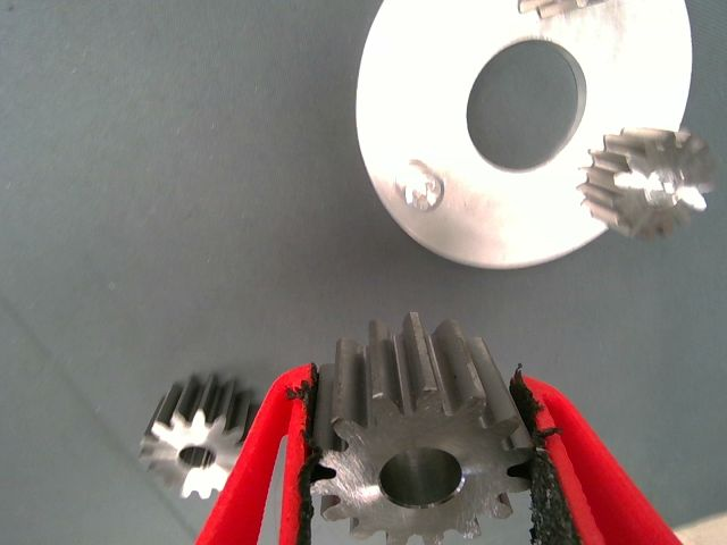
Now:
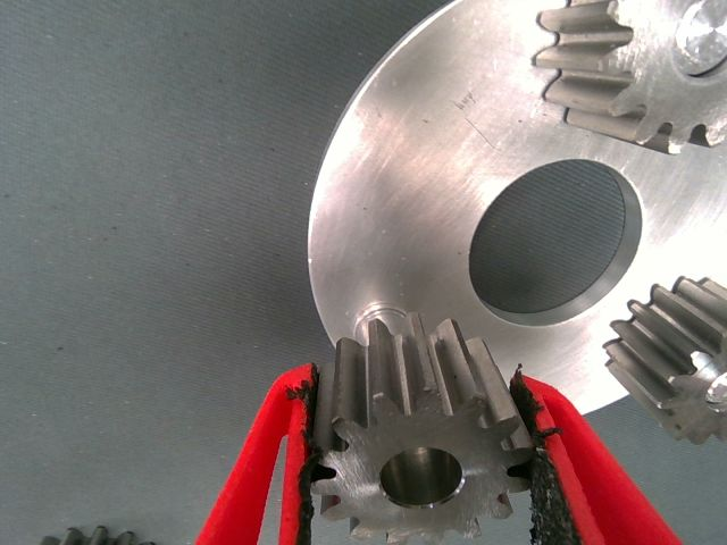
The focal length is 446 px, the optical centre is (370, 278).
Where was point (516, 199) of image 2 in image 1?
[495, 77]
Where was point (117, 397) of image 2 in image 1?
[227, 254]
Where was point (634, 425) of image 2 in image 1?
[617, 270]
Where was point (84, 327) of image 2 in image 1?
[206, 196]
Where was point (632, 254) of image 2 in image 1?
[585, 112]
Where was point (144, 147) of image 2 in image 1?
[248, 58]
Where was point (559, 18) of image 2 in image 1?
out of view
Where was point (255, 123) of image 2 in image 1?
[316, 36]
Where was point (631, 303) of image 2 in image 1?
[590, 150]
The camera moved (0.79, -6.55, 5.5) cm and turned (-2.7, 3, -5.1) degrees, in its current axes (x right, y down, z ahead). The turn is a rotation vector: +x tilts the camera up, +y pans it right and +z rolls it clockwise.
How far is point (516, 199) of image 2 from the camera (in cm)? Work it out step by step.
In image 1: (495, 77)
Lens distortion: small
Corrected for the turn = (495, 77) rotated by (2.7, -3, 5.1) degrees = (491, 65)
Parallax in y = 65 - 199 = -134 px
Pixels from centre = 65 - 278 = -213 px
Depth = (focal length * move down - pixels from centre * move ahead) / parallax = (446 * (-6.55) - (-213) * 5.5) / (-134) = (-2921.3 - (-1171.5)) / (-134) = -1749.8 / (-134) = 13.1 cm
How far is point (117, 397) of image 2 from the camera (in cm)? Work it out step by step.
In image 1: (227, 254)
Lens distortion: small
Corrected for the turn = (227, 254) rotated by (2.7, -3, 5.1) degrees = (204, 218)
Parallax in y = 218 - 397 = -179 px
Pixels from centre = 218 - 278 = -60 px
Depth = (focal length * move down - pixels from centre * move ahead) / parallax = (446 * (-6.55) - (-60) * 5.5) / (-179) = (-2921.3 - (-330)) / (-179) = -2591.3 / (-179) = 14.5 cm
